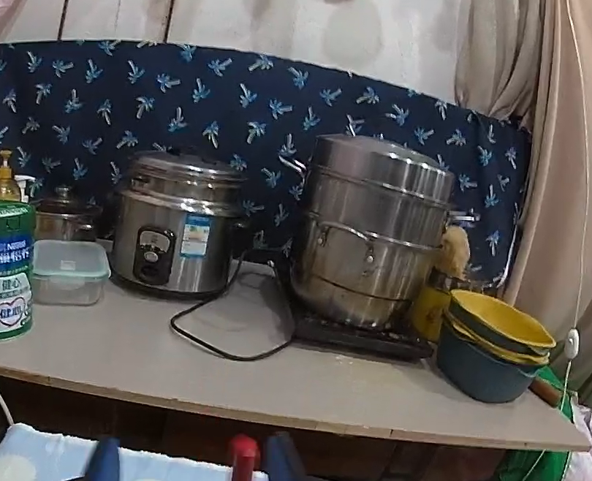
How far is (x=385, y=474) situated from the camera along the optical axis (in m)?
0.771

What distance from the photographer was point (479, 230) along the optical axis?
42.79 inches

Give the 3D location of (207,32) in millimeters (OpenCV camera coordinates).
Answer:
(-198, -549, 1071)

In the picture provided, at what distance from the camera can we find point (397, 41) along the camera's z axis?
1163 mm

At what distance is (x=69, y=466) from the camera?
366mm

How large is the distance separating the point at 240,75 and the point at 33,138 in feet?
1.751

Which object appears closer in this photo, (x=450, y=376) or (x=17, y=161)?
(x=450, y=376)

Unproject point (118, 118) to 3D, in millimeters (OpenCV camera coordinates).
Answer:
(-405, -305, 991)

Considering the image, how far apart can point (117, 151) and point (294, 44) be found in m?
0.537

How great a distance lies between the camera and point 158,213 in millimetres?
768

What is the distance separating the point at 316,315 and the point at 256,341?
12.6 cm

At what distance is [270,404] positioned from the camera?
1.863 feet

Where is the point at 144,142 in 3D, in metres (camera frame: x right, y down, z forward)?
(-0.348, -0.244, 1.016)

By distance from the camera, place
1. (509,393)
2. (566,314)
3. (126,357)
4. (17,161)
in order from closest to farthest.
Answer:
(126,357) < (509,393) < (17,161) < (566,314)

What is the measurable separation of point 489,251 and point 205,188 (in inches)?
28.45

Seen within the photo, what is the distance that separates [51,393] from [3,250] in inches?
8.29

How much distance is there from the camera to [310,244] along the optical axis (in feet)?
2.652

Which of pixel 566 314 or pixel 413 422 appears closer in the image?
pixel 413 422

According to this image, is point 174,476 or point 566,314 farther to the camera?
point 566,314

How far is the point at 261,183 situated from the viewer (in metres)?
1.083

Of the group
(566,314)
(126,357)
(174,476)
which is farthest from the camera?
(566,314)

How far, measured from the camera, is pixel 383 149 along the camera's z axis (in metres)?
0.742

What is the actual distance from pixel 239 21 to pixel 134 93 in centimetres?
34.2
